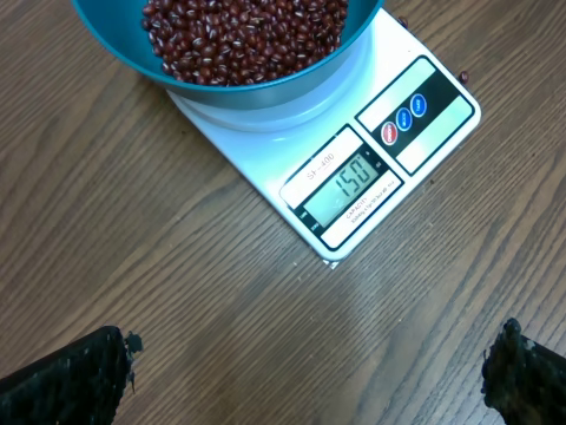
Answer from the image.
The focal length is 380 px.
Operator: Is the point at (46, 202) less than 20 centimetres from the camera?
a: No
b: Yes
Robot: a
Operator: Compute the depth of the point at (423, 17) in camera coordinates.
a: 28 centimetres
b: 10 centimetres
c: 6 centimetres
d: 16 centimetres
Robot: a
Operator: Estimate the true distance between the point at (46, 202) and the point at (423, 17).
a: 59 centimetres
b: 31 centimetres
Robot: b
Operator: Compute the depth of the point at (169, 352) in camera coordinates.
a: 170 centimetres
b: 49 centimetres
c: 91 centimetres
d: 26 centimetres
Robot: d
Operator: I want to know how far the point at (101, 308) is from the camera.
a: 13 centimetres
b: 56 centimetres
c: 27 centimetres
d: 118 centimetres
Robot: c
